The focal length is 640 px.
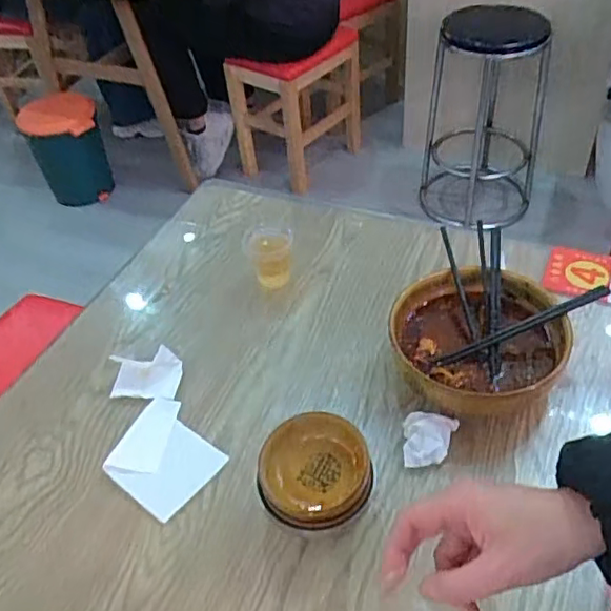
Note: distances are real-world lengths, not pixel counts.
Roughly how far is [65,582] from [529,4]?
1.82 m

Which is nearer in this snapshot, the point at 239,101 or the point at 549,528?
the point at 549,528

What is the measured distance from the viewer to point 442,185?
7.018 ft

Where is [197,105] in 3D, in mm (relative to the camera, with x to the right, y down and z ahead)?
(-361, -668, 2182)

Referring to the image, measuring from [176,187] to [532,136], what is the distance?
1297mm

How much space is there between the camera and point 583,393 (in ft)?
2.36

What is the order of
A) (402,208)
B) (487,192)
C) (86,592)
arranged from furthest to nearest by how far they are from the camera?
(402,208) > (487,192) > (86,592)

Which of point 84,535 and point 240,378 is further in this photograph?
point 240,378

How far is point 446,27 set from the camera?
5.942 ft

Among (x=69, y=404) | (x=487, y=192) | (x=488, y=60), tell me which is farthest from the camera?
(x=487, y=192)

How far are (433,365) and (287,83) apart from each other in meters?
1.62

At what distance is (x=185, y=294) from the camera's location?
89.7 cm

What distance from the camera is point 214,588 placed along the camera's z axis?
1.946 ft

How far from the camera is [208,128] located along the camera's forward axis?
2213mm

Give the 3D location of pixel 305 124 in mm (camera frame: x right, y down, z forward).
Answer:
(2, -673, 2403)

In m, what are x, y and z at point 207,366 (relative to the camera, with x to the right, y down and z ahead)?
(-0.122, 0.076, 0.798)

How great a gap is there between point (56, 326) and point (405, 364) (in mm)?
852

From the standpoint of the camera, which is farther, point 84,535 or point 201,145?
point 201,145

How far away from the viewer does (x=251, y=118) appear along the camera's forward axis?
2.23m

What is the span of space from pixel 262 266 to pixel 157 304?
0.521 ft

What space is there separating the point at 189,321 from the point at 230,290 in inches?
3.01

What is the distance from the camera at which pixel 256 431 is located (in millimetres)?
711

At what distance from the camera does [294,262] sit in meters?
0.87
